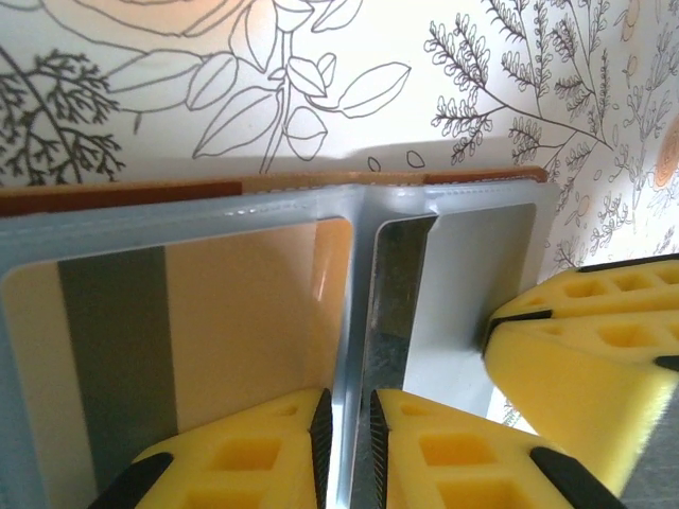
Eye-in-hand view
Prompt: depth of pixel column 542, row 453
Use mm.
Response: 61 millimeters

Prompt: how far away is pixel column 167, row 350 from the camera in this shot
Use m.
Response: 0.064 meters

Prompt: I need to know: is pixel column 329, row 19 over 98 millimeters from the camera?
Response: No

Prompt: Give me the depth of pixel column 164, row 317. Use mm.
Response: 62 millimeters

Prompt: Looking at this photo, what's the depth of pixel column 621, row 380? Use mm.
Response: 81 millimeters

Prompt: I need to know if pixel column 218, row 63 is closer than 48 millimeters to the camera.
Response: No

